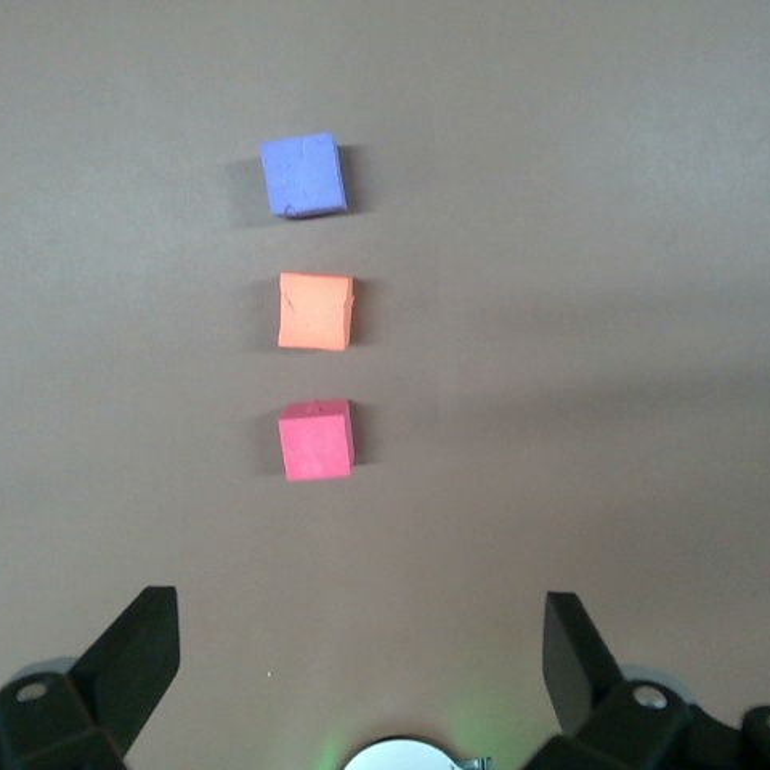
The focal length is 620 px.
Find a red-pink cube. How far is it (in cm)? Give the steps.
Location: (316, 433)
Edge pixels: (280, 443), (352, 437)
Size in the image = √((352 - 280)² + (443 - 437)²) = 72 px
Physical size ≈ 6.6 cm
Depth = focal length × physical size / size in the image = 620 × 6.6 / 72 = 56.8 cm
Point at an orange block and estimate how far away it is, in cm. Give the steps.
Location: (316, 313)
Edge pixels: (312, 349), (317, 275)
Size in the image = √((317 - 312)² + (349 - 275)²) = 74 px
Physical size ≈ 6.4 cm
Depth = focal length × physical size / size in the image = 620 × 6.4 / 74 = 53.6 cm
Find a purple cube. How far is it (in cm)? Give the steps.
Location: (302, 164)
Edge pixels: (297, 136), (309, 215)
Size in the image = √((309 - 297)² + (215 - 136)²) = 80 px
Physical size ≈ 6.4 cm
Depth = focal length × physical size / size in the image = 620 × 6.4 / 80 = 49.6 cm
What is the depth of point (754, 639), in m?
0.68
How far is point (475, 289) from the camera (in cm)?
59.7
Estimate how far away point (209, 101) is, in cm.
55.6
